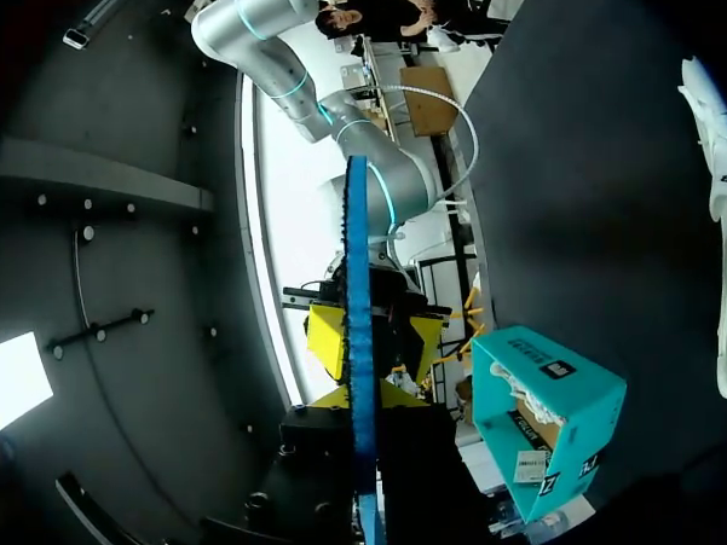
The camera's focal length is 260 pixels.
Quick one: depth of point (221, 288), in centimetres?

297.4 cm

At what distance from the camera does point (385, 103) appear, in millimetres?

2463 mm

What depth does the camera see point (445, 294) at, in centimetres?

315.9 cm

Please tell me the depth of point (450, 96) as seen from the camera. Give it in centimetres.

215.9 cm

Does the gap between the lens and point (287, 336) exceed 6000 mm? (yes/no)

No

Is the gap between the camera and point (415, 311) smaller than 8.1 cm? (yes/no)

No

